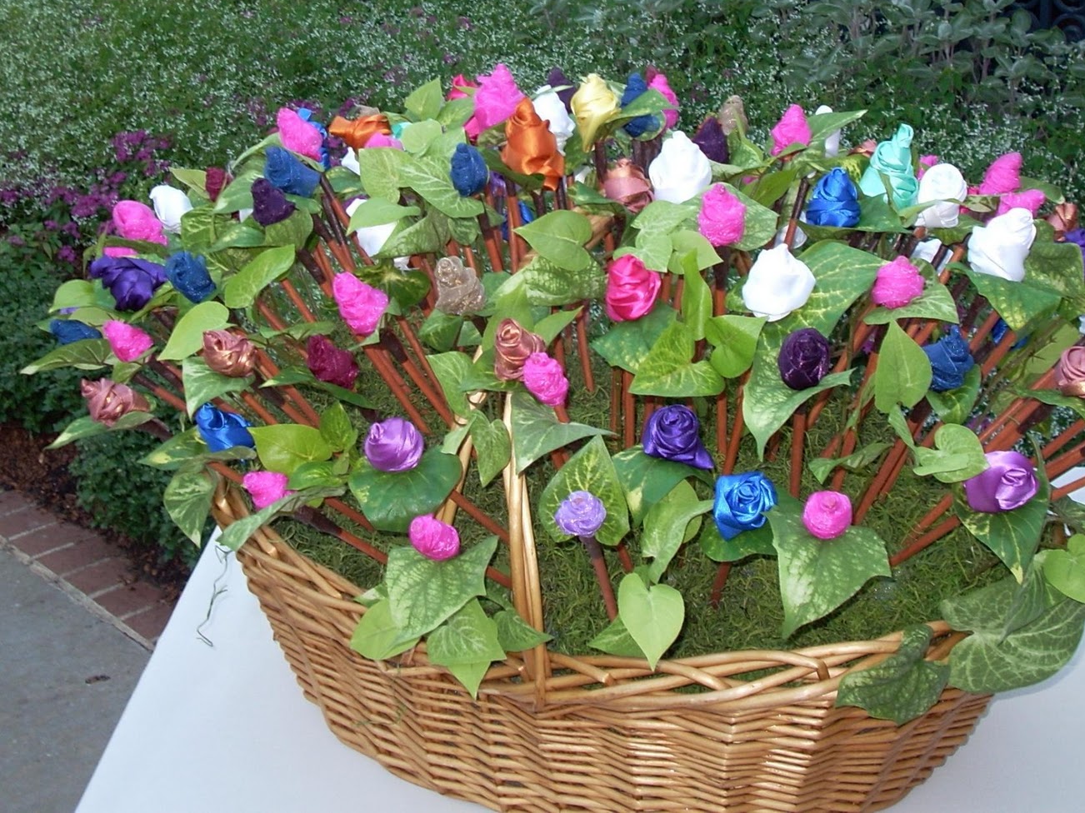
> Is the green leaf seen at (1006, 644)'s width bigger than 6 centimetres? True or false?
True.
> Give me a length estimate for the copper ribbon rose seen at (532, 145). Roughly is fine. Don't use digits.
Six centimetres.
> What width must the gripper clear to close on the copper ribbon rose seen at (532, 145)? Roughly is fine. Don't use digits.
Four centimetres.
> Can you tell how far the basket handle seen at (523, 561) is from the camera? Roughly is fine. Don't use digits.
One hundred thirty-five centimetres.
